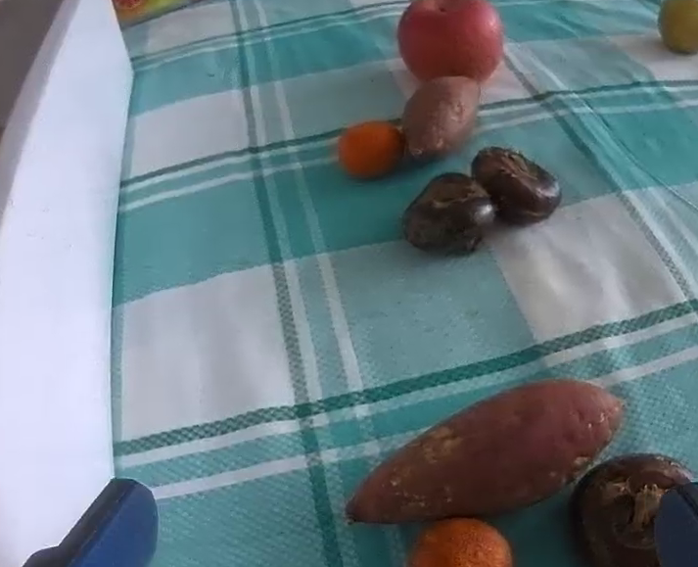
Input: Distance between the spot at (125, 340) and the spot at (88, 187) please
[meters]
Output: 0.079 meters
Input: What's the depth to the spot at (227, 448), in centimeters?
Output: 22.6 centimeters
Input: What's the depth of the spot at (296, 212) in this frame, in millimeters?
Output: 309 millimeters
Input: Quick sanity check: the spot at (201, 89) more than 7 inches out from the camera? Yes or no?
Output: yes
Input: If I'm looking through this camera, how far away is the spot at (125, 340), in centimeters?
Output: 26.7 centimeters
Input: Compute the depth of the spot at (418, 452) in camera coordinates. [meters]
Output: 0.188 meters
